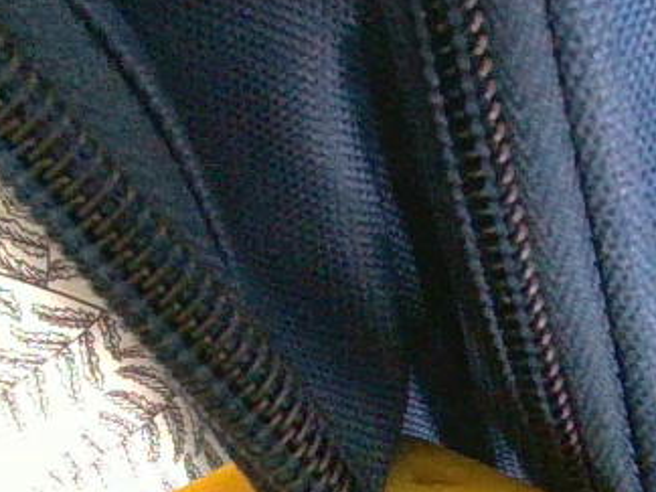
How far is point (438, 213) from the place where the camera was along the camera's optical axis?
7.5 centimetres

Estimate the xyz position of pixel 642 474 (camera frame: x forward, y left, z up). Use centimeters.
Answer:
(8.5, -3.4, -2.4)

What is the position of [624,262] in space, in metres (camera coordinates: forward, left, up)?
(0.075, -0.029, -0.001)

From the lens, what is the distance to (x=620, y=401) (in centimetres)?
8.1

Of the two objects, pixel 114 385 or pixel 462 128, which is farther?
pixel 114 385

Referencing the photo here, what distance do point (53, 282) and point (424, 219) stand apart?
8.1cm

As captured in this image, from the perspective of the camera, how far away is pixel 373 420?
8.0cm

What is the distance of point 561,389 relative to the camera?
78 millimetres

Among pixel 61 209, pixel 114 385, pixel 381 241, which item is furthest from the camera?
pixel 114 385

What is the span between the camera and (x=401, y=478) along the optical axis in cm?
8.1

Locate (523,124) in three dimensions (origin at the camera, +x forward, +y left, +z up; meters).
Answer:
(0.068, -0.017, 0.011)

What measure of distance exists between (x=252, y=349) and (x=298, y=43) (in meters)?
0.029

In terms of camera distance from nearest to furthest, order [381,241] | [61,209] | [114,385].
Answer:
[61,209]
[381,241]
[114,385]

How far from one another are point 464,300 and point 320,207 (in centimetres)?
1.7

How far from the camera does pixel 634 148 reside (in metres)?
0.074

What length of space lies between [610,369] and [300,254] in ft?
0.108

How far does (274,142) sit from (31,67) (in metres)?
0.025

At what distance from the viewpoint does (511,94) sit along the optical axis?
0.067 meters

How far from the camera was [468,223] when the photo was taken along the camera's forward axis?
0.239ft

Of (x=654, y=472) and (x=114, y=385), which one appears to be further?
(x=114, y=385)

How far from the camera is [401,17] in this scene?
0.220 ft

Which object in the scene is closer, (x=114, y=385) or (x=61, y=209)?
(x=61, y=209)
